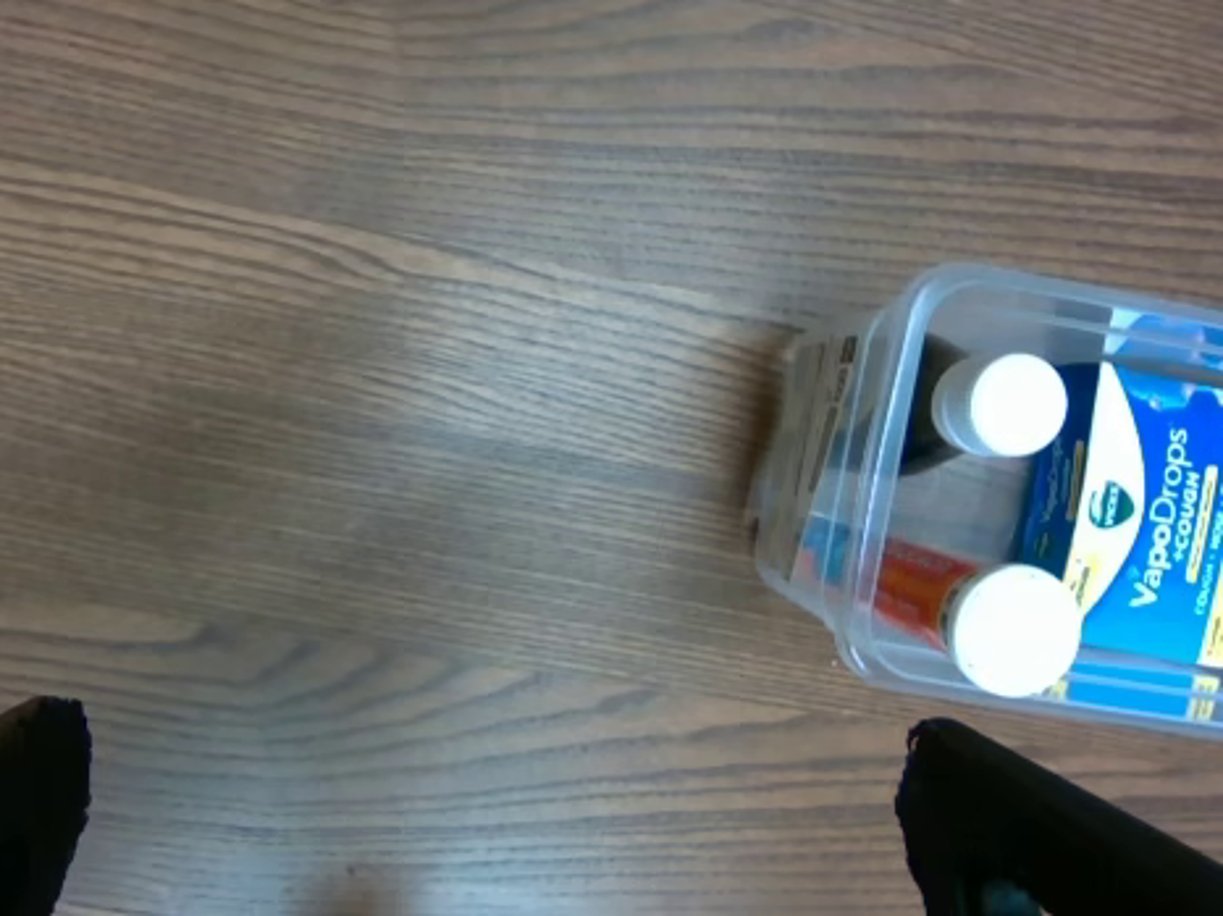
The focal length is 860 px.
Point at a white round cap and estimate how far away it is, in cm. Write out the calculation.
Pixel: (1016, 618)
Edges: (946, 631), (1079, 631)
Apparent size = 1079 - 946 = 133 px
True size ≈ 3.6 cm
Depth = focal length * true size / apparent size = 860 * 3.6 / 133 = 23.3 cm
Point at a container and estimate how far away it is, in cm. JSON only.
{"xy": [835, 494], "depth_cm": 27.2}
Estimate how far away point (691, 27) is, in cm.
34.0
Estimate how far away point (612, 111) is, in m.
0.338
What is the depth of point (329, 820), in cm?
34.0
